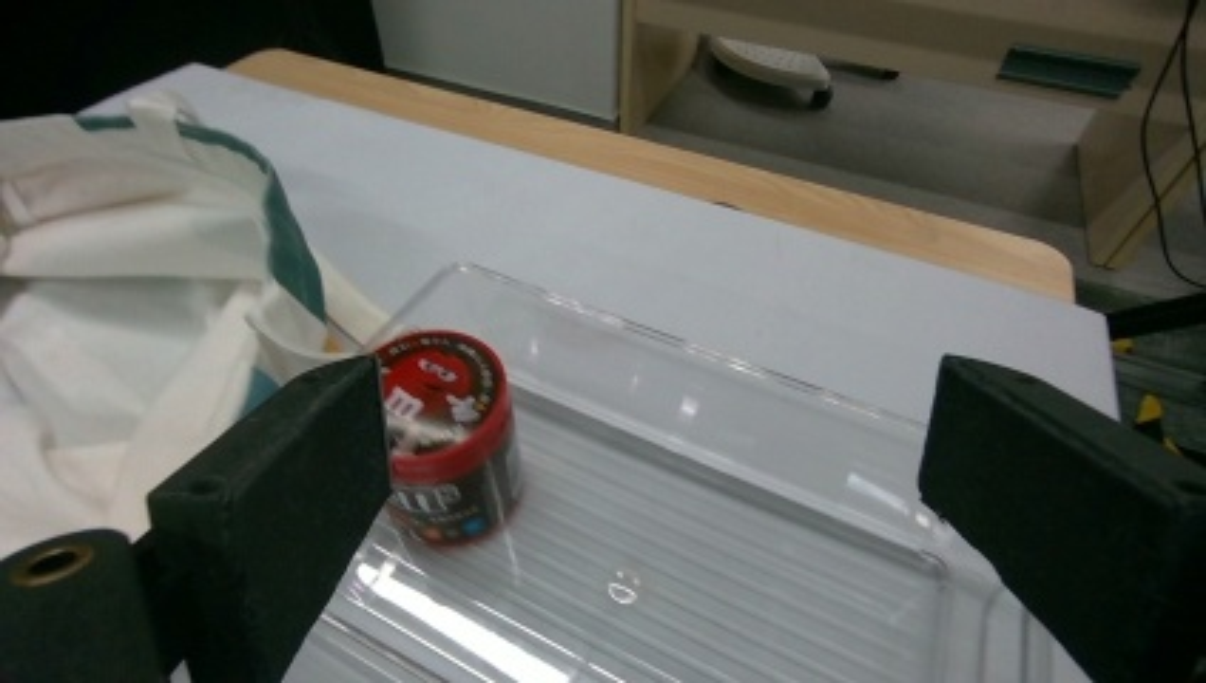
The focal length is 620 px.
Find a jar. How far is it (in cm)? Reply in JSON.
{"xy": [447, 433], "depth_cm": 22.5}
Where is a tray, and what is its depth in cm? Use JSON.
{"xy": [797, 428], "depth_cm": 32.5}
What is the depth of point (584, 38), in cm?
147.8
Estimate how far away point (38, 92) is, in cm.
92.4
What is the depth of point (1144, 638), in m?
0.063
